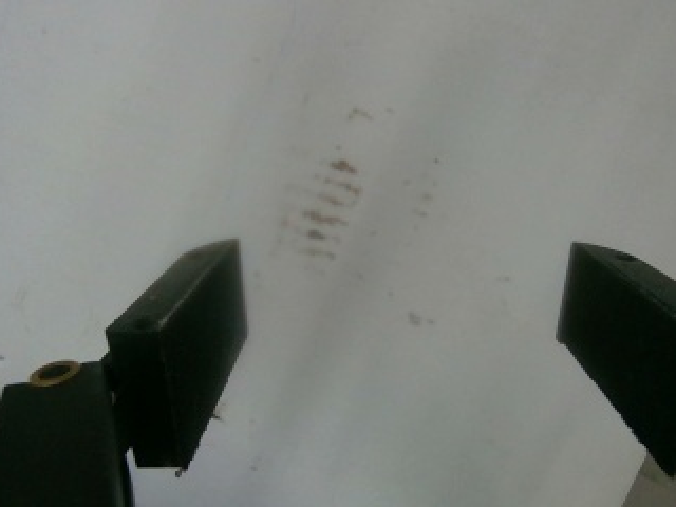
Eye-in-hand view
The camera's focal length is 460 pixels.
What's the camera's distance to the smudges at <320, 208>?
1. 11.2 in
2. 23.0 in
1

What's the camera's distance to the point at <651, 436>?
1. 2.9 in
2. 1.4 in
1

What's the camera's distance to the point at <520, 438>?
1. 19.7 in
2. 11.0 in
2

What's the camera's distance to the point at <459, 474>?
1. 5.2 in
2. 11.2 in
2

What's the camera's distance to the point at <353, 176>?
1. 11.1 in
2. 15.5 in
1

